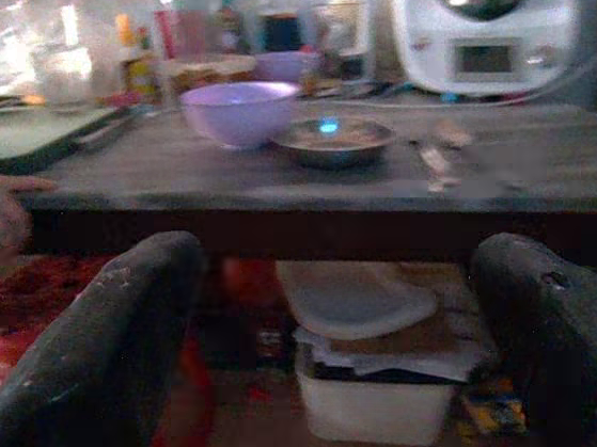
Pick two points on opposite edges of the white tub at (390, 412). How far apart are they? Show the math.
Physical size ≈ 28.0 cm
Opposite edges: (301, 388), (442, 426)
Size in the image = √((442 - 301)² + (426 - 388)²) = 146 px
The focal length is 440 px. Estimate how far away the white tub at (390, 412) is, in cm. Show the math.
Depth = focal length · physical size / size in the image = 440 · 28.0 / 146 = 84.4 cm
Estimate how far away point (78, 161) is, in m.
0.48
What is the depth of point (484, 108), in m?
0.66
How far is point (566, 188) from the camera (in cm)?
38.6
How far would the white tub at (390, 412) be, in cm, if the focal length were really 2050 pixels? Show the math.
Depth = focal length · physical size / size in the image = 2050 · 28.0 / 146 = 393.2 cm
